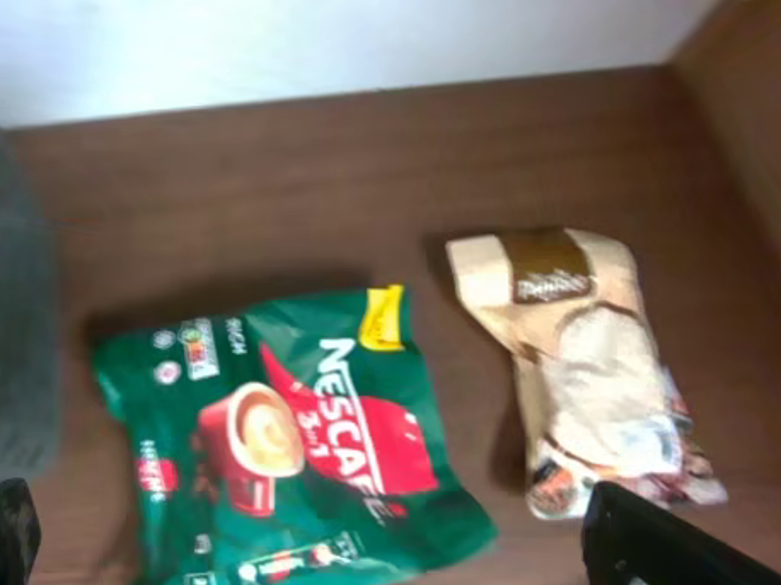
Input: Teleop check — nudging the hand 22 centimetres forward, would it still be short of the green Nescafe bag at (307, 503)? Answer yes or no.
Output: no
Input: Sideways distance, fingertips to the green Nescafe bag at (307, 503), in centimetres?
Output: left: 0.4
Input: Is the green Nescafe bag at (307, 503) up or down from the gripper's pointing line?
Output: down
